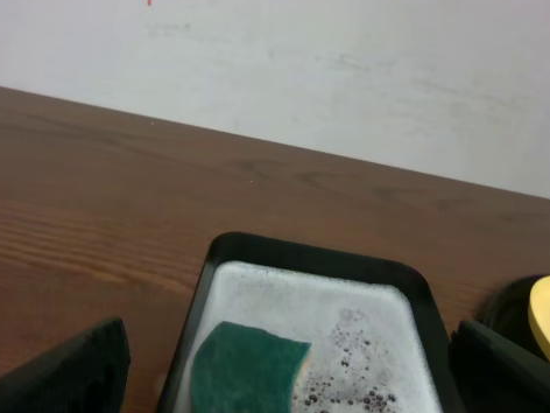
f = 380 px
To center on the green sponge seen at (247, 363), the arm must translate left.
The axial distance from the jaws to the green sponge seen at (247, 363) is 0.09 meters.
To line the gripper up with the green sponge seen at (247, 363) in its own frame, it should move 0.03 meters to the left and 0.12 meters down.
